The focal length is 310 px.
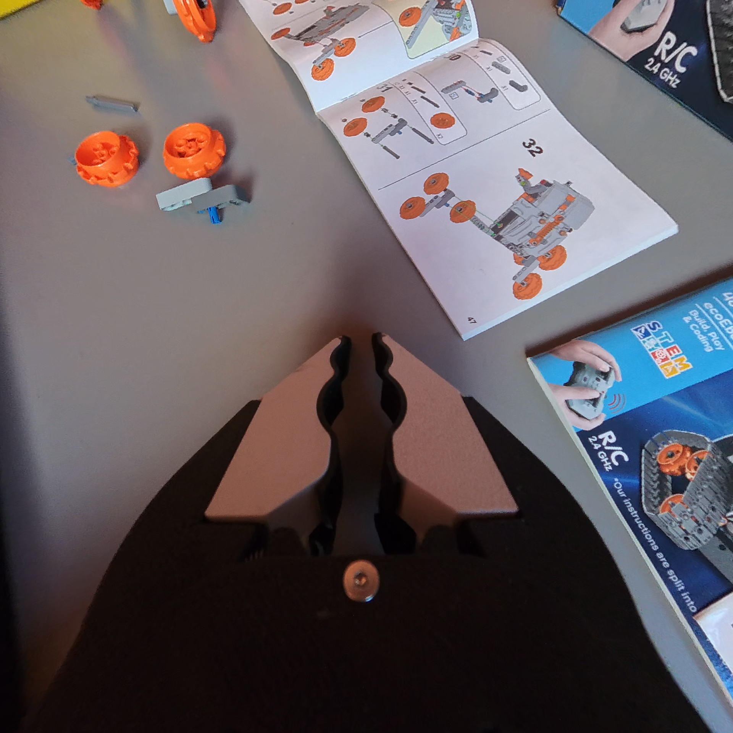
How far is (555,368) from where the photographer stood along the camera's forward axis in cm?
13.7

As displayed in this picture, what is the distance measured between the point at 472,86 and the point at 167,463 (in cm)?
27.7

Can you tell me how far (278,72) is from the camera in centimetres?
22.5

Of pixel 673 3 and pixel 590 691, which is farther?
pixel 673 3

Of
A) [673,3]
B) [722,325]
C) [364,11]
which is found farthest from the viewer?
[364,11]

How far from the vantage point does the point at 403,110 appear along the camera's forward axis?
191mm

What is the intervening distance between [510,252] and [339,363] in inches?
4.39

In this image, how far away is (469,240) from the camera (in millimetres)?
167

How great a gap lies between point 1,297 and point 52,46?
248mm

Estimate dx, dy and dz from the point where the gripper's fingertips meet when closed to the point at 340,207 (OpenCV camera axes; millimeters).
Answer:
(-14, -82, 30)

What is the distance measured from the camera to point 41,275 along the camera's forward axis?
7.48 inches

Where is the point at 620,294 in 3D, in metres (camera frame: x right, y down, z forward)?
(0.123, -0.035, 0.149)

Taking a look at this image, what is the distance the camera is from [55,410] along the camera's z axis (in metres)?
0.162

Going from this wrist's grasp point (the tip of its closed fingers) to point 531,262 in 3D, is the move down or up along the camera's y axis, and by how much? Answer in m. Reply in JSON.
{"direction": "up", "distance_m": 0.041}

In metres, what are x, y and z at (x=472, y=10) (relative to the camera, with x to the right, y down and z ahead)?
(0.071, -0.238, 0.205)

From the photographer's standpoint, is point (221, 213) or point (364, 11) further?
point (364, 11)

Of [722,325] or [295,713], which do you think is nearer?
[295,713]

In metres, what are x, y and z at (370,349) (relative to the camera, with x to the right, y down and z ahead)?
(0.002, -0.009, 0.155)

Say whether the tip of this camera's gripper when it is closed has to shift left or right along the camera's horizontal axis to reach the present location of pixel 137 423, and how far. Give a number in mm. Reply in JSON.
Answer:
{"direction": "left", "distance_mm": 114}

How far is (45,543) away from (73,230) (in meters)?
0.183

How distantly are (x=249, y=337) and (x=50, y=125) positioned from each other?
25.2cm

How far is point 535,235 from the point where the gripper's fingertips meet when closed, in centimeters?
10.7

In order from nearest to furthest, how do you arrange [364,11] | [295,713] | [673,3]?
[295,713] < [673,3] < [364,11]

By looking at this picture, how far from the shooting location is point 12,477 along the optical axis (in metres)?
0.153

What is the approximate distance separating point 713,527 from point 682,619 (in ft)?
0.116

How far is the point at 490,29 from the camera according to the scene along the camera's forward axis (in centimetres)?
21.5

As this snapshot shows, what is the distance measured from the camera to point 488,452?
0.254 feet
